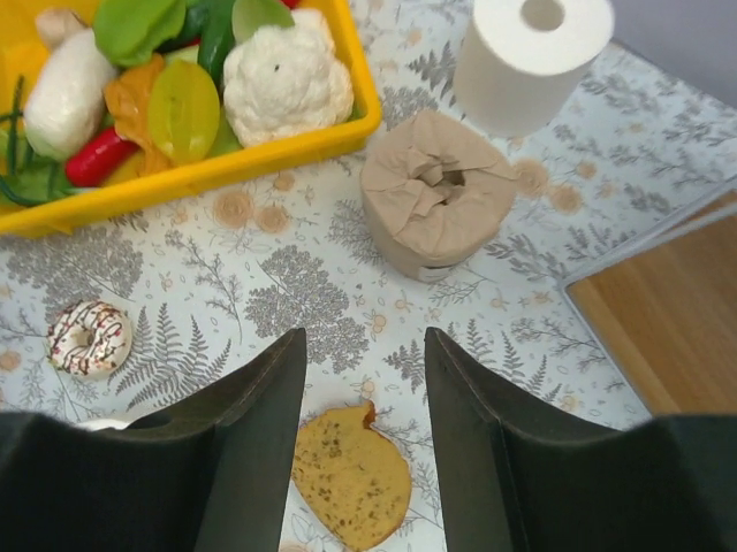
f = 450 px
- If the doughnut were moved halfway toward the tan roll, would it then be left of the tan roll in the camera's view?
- yes
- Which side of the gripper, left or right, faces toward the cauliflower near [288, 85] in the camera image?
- left
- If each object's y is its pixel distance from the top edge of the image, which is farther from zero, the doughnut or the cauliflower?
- the doughnut
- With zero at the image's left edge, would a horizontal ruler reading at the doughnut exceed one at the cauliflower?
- no
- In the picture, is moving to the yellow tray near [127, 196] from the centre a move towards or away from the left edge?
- towards
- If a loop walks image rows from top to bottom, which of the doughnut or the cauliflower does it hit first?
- the cauliflower
